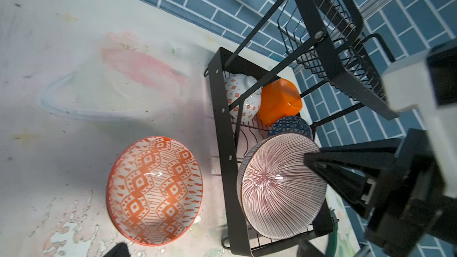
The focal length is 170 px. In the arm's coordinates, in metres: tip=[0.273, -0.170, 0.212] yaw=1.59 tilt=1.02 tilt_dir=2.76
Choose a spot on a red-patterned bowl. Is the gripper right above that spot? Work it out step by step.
Red-patterned bowl: pixel (154, 198)
Going straight down, the gripper lands at: (150, 243)
Gap right in the image ≈ 0.010 m
Gap up in the image ≈ 0.050 m
Image right, in the arm's axes = (cos(yaw), sin(yaw)) = (cos(1.59), sin(1.59)) = (-0.019, 1.000)
Image up, in the arm's axes = (-sin(yaw), cos(yaw)) = (-1.000, -0.019)
Move = gap right × image right + gap up × image up = 0.010 × (-0.019, 1.000) + 0.050 × (-1.000, -0.019) = (-0.050, 0.009) m
Goal = tip + move = (0.273, -0.170) + (-0.050, 0.009) = (0.223, -0.161) m
Distance to move = √((-0.050)² + 0.009²) = 0.051 m
Lined up (within 0.02 m)? 0.051 ≥ 0.02, so no
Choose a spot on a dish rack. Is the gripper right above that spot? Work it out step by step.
Dish rack: pixel (324, 41)
Going straight down, the gripper lands at: (150, 243)
Gap right in the image ≈ 0.128 m
Gap up in the image ≈ 0.199 m
Image right, in the arm's axes = (cos(yaw), sin(yaw)) = (cos(1.59), sin(1.59)) = (-0.019, 1.000)
Image up, in the arm's axes = (-sin(yaw), cos(yaw)) = (-1.000, -0.019)
Move = gap right × image right + gap up × image up = 0.128 × (-0.019, 1.000) + 0.199 × (-1.000, -0.019) = (-0.201, 0.124) m
Goal = tip + move = (0.273, -0.170) + (-0.201, 0.124) = (0.072, -0.046) m
Distance to move = √((-0.201)² + 0.124²) = 0.236 m
Lined up (within 0.02 m)? 0.236 ≥ 0.02, so no
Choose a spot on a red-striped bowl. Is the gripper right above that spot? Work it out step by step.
Red-striped bowl: pixel (281, 191)
Going straight down, the gripper lands at: (150, 243)
Gap right in the image ≈ 0.152 m
Gap up in the image ≈ 0.056 m
Image right, in the arm's axes = (cos(yaw), sin(yaw)) = (cos(1.59), sin(1.59)) = (-0.019, 1.000)
Image up, in the arm's axes = (-sin(yaw), cos(yaw)) = (-1.000, -0.019)
Move = gap right × image right + gap up × image up = 0.152 × (-0.019, 1.000) + 0.056 × (-1.000, -0.019) = (-0.059, 0.151) m
Goal = tip + move = (0.273, -0.170) + (-0.059, 0.151) = (0.214, -0.019) m
Distance to move = √((-0.059)² + 0.151²) = 0.162 m
Lined up (within 0.02 m)? 0.162 ≥ 0.02, so no
